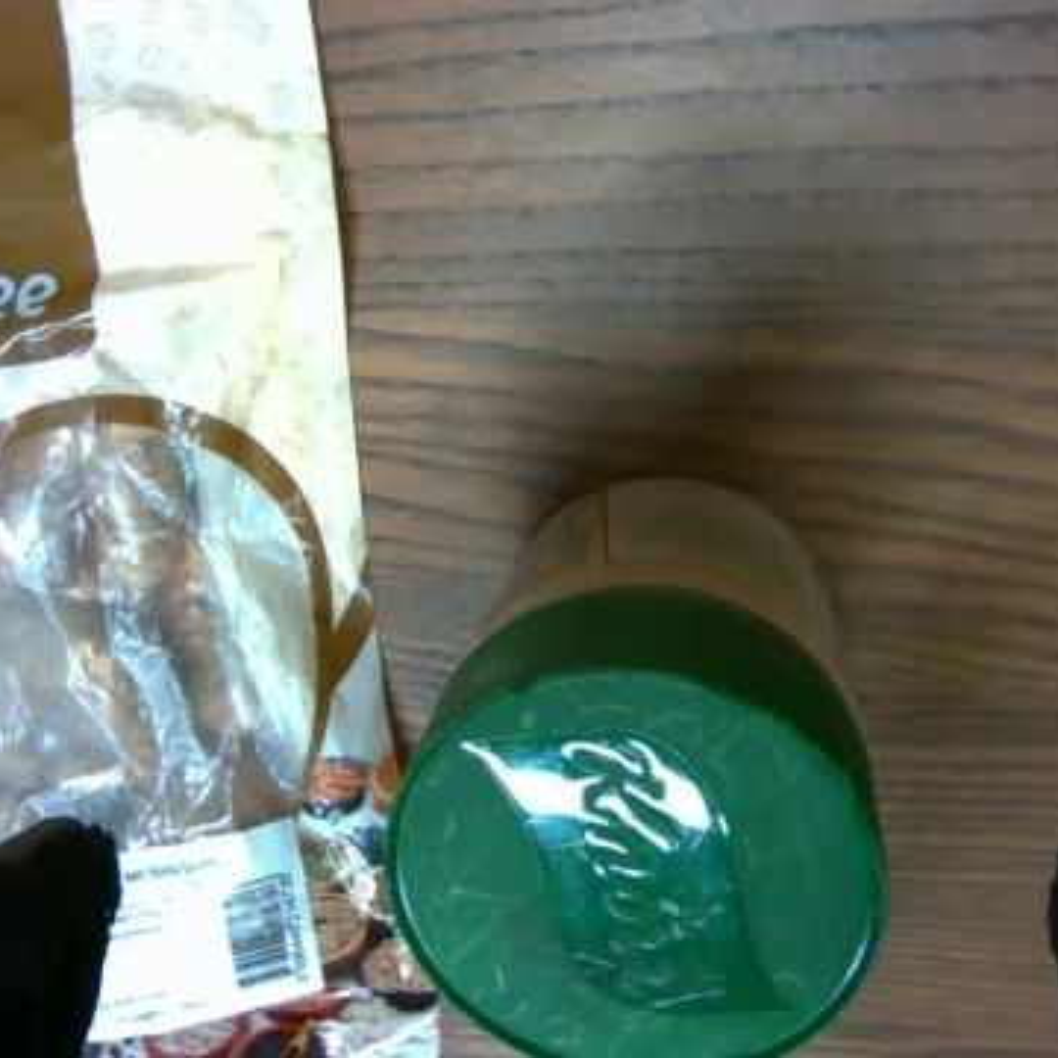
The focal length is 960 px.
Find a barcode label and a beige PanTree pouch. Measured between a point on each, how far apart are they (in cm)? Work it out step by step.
Barcode label: at (260, 909), depth ≈ 20.5 cm
Beige PanTree pouch: at (16, 545), depth ≈ 18.2 cm
Difference in the image plane ≈ 8.8 cm
Depth difference = 20.5 − 18.2 = 2.3 cm
Distance = √(difference in the image plane² + depth difference²) = √(8.8² + 2.3²) = 9.1 cm
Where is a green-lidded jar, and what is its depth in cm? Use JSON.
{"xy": [639, 865], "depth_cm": 11.8}
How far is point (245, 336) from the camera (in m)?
0.182
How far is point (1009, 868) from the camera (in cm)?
21.2
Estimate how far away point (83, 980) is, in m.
0.088
